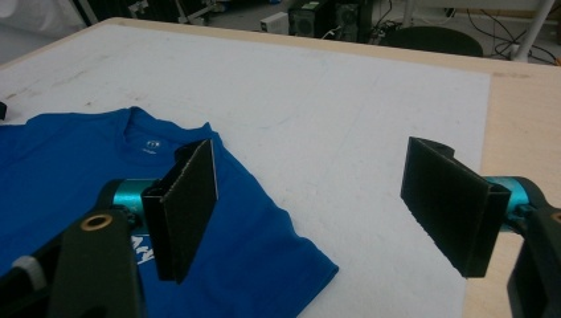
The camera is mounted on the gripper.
How far away does point (x=74, y=247) sit from the point where this was shot in cm?
5.9
Could you tell me how far apart point (x=93, y=57) and point (x=74, y=247) really are in cm?
61.5
Report the point-to-point distance between point (x=74, y=77) and point (x=405, y=261). Give it in cm.
57.0
